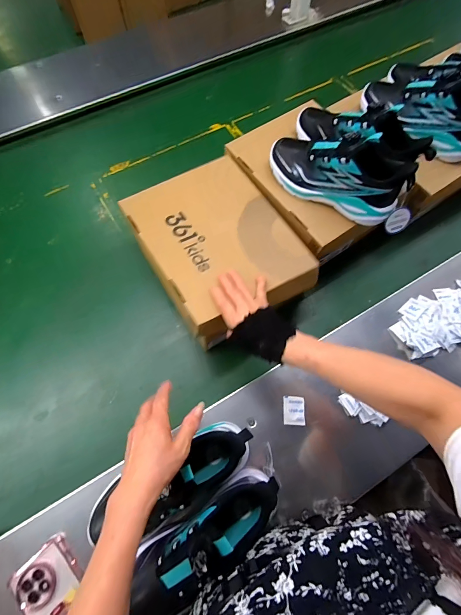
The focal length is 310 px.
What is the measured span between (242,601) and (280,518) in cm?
28.0

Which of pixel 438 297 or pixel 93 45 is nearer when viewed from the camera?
pixel 438 297

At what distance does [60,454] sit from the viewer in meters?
0.52

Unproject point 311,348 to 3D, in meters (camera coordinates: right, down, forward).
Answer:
(0.107, 0.054, 0.410)

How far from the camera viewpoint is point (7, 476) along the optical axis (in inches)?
19.73

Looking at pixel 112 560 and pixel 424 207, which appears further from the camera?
pixel 424 207

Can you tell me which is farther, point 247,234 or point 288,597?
point 247,234

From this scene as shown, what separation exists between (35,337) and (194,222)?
397 mm

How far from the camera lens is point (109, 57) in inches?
71.09

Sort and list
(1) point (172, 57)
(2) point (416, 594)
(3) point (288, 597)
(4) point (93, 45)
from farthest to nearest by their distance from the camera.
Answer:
(1) point (172, 57) → (4) point (93, 45) → (3) point (288, 597) → (2) point (416, 594)

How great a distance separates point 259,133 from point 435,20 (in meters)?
1.03

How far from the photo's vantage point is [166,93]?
900 millimetres

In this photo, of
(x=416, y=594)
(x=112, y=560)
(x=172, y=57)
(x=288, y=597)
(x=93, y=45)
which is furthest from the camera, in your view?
(x=172, y=57)

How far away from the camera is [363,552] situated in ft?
0.72

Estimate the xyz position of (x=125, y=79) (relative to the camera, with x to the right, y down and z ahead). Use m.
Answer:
(-0.642, -1.400, 1.900)

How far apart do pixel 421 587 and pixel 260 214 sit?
51.6cm

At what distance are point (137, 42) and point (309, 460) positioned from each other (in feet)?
7.74

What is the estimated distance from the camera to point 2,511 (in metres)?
0.48

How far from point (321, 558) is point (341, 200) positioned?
50.4 cm

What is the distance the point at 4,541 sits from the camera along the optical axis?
479mm

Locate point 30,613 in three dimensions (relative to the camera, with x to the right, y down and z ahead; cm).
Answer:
(-25.9, 39.6, 40.2)

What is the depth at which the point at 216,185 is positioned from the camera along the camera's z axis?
59.1cm

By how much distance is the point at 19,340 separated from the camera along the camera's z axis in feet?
2.02
